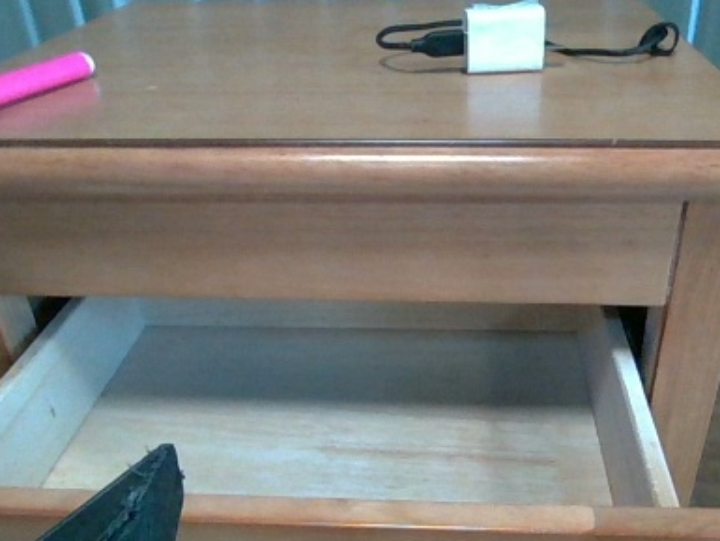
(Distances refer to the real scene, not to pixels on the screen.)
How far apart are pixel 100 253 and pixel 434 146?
18.9cm

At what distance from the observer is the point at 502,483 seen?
1.387 ft

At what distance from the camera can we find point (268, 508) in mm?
285

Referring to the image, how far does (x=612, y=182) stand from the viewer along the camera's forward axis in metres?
0.341

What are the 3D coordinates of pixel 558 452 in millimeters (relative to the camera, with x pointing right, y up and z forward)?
(120, -110, 442)

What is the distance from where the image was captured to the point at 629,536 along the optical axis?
264mm

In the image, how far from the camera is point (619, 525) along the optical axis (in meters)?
0.266

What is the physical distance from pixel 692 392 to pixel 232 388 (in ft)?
0.978

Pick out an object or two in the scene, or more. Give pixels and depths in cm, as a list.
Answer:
- white charger block (504, 36): 44.4 cm
- wide wooden drawer (283, 519): 28.1 cm

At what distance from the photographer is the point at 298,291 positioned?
0.404 meters

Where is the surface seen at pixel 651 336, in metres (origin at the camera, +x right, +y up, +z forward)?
(0.164, -0.037, 0.407)

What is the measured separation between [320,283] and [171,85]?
161 millimetres

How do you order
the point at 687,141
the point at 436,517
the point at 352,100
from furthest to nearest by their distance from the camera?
1. the point at 352,100
2. the point at 687,141
3. the point at 436,517

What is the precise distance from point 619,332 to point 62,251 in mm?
316

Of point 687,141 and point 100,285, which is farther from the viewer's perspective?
point 100,285

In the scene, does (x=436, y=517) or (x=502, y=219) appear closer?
(x=436, y=517)

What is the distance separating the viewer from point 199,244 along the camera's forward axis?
397mm

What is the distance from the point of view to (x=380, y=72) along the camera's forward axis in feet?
1.532
